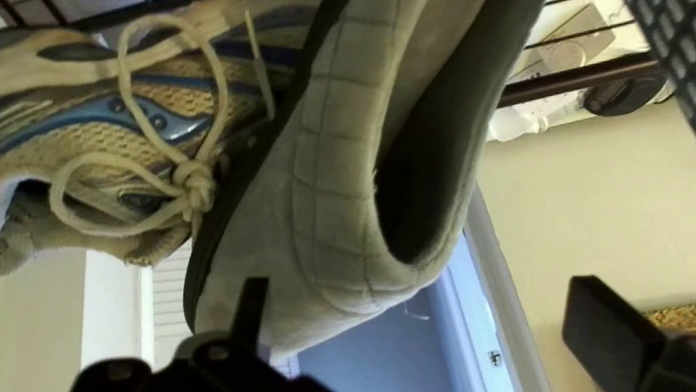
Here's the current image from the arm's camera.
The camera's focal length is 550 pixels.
1. Which is farther away in this picture, the slipper at column 314, row 200 or pixel column 225, row 297?
It would be pixel column 225, row 297.
2. Pixel column 465, row 159 and pixel column 586, row 191: which is further from the camera?
I think pixel column 586, row 191.
3. Taking depth into account, what's the distance between pixel column 559, row 49 and the slipper at column 314, row 200 in inches?
approx 31.7 inches
4. What's the depth to pixel column 472, row 13 in inches?
Approximately 9.1 inches.
5. is pixel column 263, row 206 further away than 6.9 inches from cam
Answer yes or no.
yes
6. Is pixel column 296, row 185 nearer to the camera than pixel column 559, row 49, or the other way round?
Pixel column 296, row 185.
